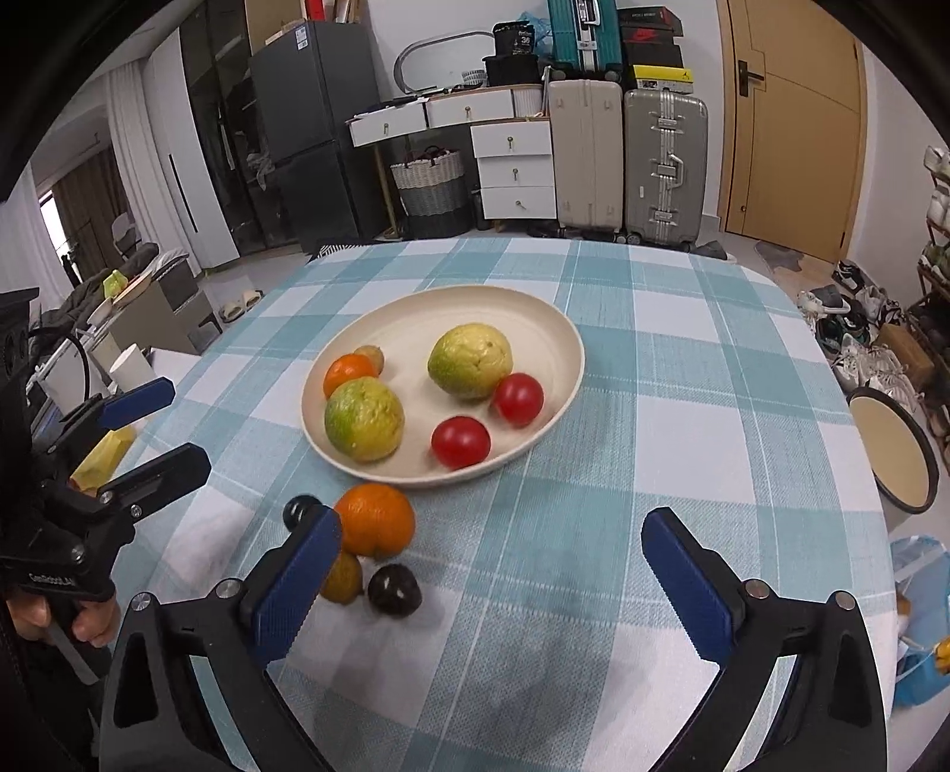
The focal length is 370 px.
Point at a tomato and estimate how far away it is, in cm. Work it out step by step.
Position in the image: (460, 440)
Edge pixels: (432, 451), (488, 432)
Size in pixels = √((488 - 432)² + (451 - 432)²) = 59 px
Physical size ≈ 3.1 cm
Depth = focal length × physical size / size in pixels = 370 × 3.1 / 59 = 19.4 cm
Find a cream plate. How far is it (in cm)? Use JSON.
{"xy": [404, 328], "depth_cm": 30.5}
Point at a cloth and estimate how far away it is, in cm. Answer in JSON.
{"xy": [545, 649], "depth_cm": 13.6}
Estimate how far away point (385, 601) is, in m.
0.14
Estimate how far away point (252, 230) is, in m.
1.98
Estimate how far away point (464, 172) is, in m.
1.52
